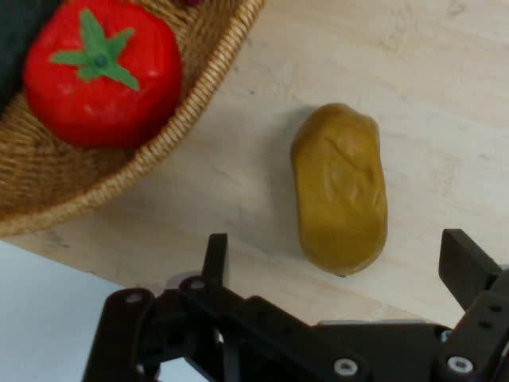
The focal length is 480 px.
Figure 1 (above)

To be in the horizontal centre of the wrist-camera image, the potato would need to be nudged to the left.
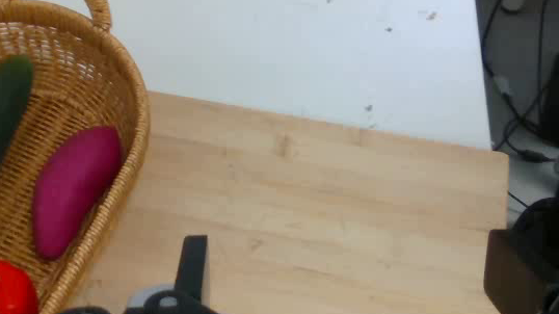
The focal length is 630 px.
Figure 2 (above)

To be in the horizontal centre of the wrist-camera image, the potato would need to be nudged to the right.
